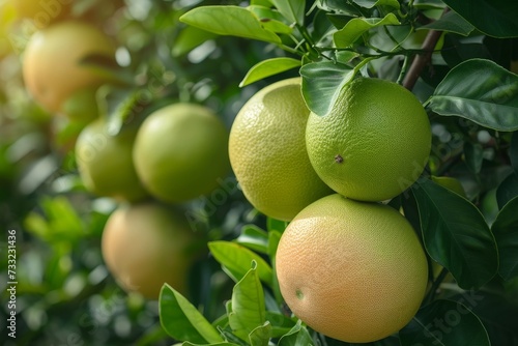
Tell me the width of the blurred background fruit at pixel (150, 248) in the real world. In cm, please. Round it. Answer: 11cm
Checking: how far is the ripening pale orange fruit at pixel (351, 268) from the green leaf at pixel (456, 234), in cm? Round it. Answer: 9cm
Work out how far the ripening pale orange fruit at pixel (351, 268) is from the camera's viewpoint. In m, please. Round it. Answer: 0.74m
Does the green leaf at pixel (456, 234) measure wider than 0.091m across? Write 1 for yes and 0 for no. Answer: 0
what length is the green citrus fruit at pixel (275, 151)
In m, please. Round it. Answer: 0.10m
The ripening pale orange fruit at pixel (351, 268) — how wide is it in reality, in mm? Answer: 111mm
